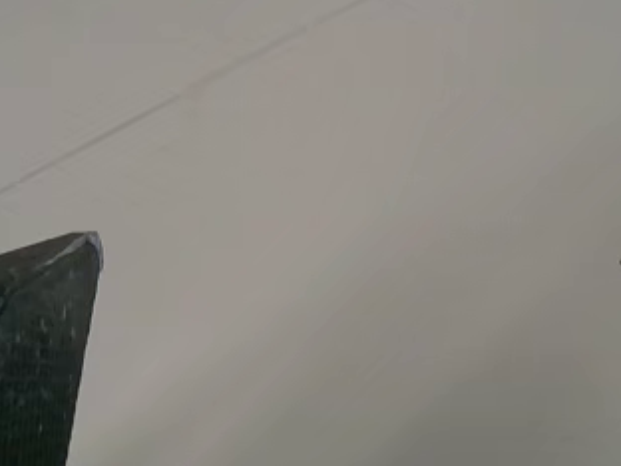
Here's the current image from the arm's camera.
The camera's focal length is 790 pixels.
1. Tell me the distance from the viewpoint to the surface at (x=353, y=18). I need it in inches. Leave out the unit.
12
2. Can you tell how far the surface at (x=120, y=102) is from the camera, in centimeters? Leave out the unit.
28
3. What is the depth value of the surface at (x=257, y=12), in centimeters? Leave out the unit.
31
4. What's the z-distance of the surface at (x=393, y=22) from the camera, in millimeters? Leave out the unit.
299
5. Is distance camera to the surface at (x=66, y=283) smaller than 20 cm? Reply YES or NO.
YES
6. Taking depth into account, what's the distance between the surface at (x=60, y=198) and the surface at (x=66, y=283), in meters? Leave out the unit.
0.18
